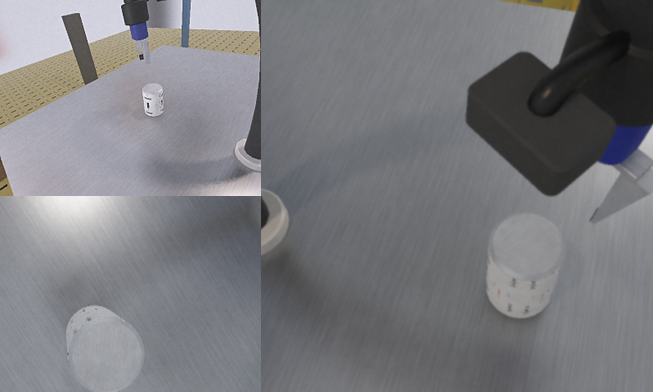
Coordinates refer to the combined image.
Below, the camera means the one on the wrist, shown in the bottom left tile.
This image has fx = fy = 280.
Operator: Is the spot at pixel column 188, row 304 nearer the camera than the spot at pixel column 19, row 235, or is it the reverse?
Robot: The spot at pixel column 19, row 235.
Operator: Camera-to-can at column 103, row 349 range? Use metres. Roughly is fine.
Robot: About 0.27 m.
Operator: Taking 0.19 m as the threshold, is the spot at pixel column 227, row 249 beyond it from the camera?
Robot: Yes.
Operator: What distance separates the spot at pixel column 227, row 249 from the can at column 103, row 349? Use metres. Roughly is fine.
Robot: About 0.25 m.
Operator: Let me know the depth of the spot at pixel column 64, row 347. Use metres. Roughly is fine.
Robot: About 0.37 m.
